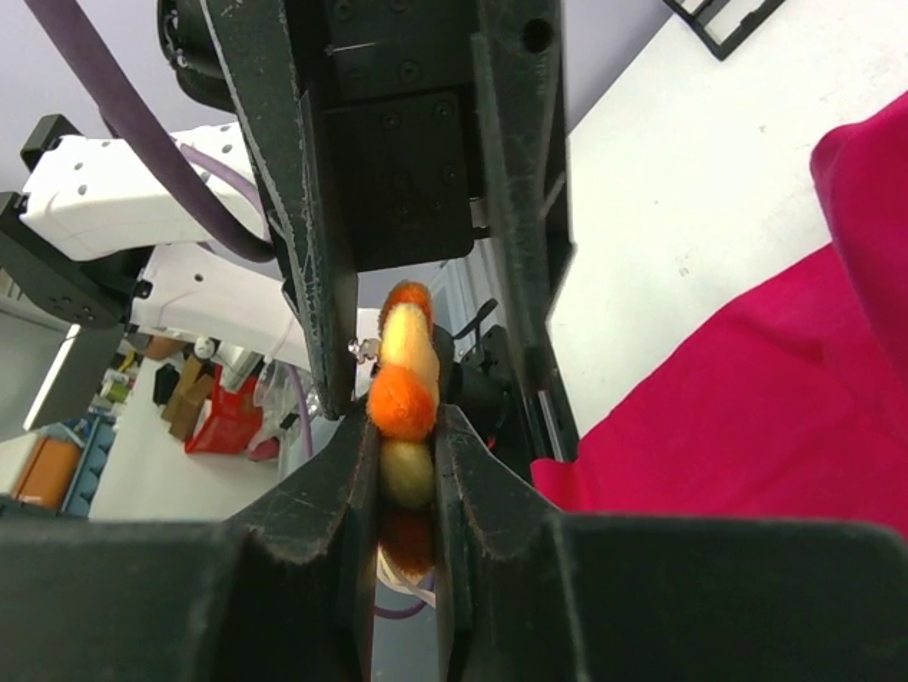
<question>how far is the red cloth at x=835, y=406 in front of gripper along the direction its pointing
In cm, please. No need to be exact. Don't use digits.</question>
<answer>eleven centimetres</answer>
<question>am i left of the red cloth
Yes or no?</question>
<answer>yes</answer>
